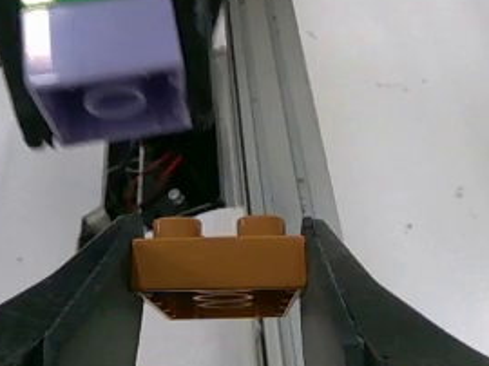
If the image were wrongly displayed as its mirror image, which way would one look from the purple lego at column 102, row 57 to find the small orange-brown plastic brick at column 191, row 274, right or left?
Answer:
left
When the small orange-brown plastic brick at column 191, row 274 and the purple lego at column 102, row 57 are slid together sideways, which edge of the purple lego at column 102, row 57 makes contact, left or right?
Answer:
right
